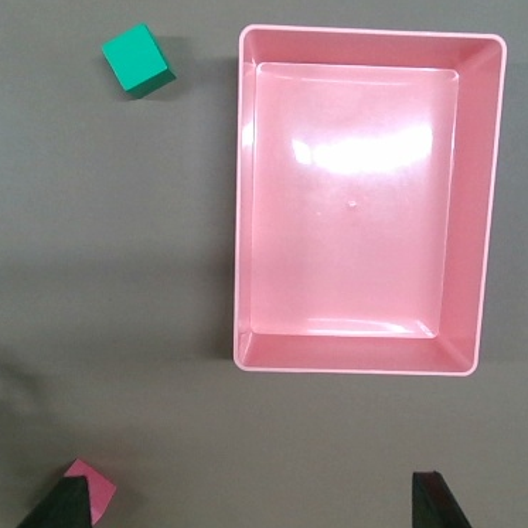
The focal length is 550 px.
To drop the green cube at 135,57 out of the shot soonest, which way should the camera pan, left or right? right
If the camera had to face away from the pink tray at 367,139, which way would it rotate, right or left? left
